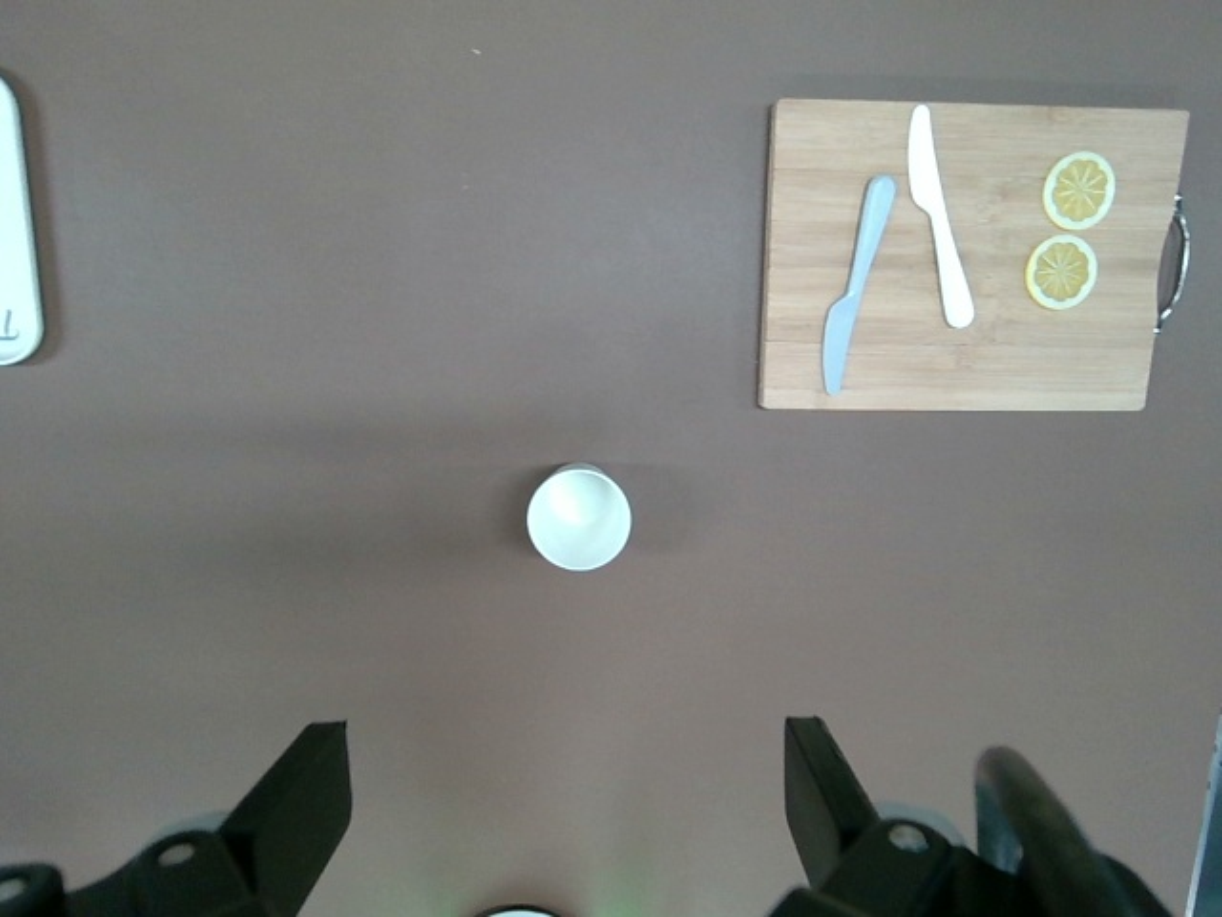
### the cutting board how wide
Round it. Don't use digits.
Thirty-three centimetres

